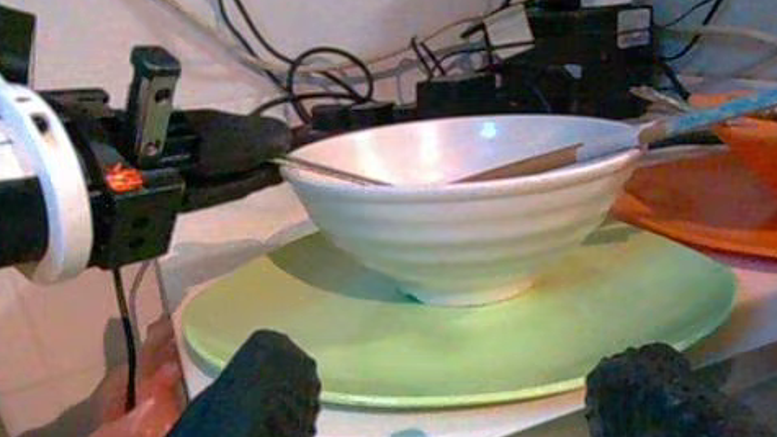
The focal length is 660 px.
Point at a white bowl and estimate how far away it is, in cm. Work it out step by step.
Position in the image: (458, 244)
Opposite edges: (314, 224), (614, 199)
Apparent size = sqrt((614 - 314)^2 + (224 - 199)^2) = 301 px
Real size ≈ 11.5 cm
Depth = focal length * real size / apparent size = 660 * 11.5 / 301 = 25.2 cm
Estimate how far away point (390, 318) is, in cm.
28.2
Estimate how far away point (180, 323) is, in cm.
27.7
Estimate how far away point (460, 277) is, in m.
0.257
